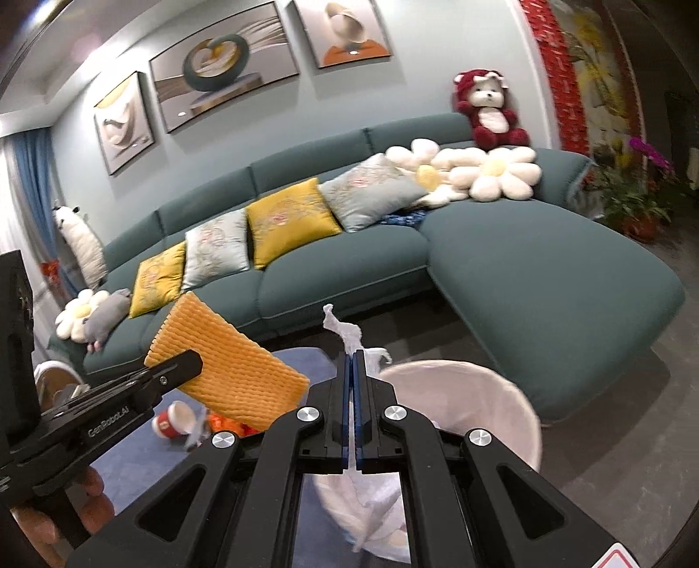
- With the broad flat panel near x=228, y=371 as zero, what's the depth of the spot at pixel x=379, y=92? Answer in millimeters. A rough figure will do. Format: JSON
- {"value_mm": 1197}
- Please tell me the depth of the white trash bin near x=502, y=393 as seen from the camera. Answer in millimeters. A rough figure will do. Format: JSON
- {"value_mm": 285}
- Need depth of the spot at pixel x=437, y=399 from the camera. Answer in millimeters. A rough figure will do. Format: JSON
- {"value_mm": 367}
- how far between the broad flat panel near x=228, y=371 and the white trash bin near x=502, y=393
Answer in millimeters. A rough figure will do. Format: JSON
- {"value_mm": 305}
